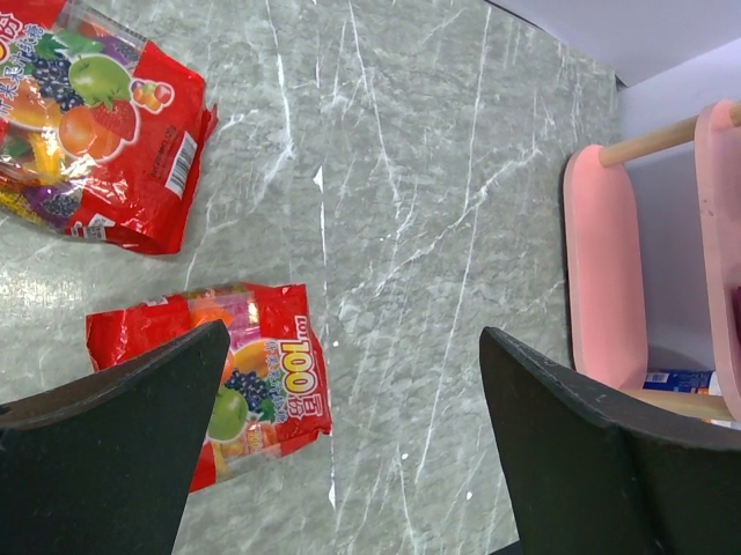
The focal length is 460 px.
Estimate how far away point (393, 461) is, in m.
0.46
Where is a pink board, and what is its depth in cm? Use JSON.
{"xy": [716, 135], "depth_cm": 51.7}
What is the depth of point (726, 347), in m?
0.48
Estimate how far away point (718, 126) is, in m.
0.52
